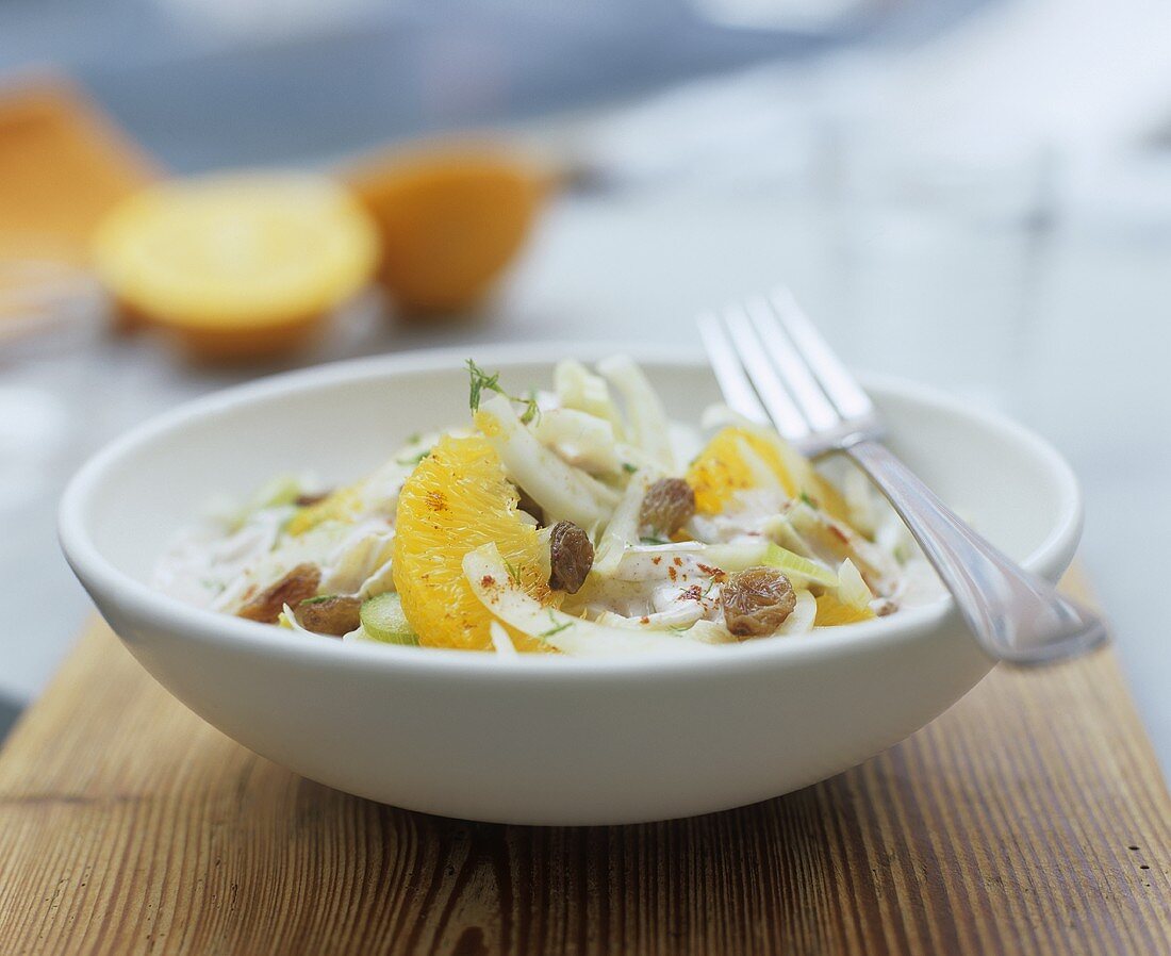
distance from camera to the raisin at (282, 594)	333 mm
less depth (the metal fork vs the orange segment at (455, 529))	The orange segment
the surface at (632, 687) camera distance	263 mm
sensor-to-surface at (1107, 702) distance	346 mm
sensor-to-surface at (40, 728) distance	351 mm
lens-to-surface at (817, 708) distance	270 mm
